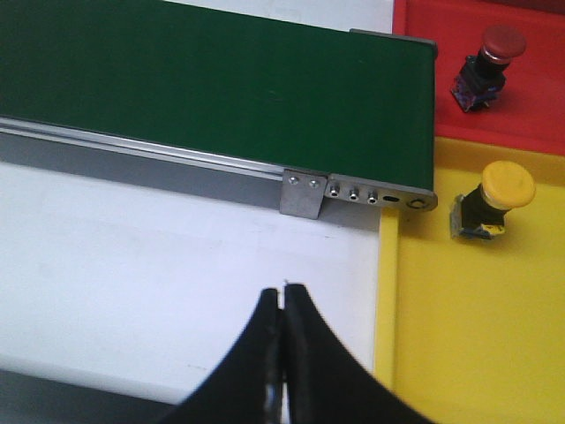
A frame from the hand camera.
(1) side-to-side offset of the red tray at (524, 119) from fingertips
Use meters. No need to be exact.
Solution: Best guess: 0.24 meters right.
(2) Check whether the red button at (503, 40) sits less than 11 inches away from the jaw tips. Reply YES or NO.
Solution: NO
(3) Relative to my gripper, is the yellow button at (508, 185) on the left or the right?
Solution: It's right for the yellow button at (508, 185).
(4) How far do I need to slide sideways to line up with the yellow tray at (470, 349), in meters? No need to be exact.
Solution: Close to 0.14 meters right.
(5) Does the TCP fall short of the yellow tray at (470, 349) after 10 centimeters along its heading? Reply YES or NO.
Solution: YES
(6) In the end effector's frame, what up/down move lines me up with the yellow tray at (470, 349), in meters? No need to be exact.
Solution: Go 0.15 meters down.
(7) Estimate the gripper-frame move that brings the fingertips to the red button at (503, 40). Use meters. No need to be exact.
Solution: It's 0.19 meters right, 0.07 meters up and 0.31 meters forward in the gripper's frame.
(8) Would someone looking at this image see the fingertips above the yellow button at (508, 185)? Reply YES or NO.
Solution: NO.
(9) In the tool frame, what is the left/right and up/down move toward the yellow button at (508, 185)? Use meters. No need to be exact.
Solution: Go 0.16 meters right and 0.03 meters down.
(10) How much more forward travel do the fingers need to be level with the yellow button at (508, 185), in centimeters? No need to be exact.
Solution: Close to 20 centimeters.
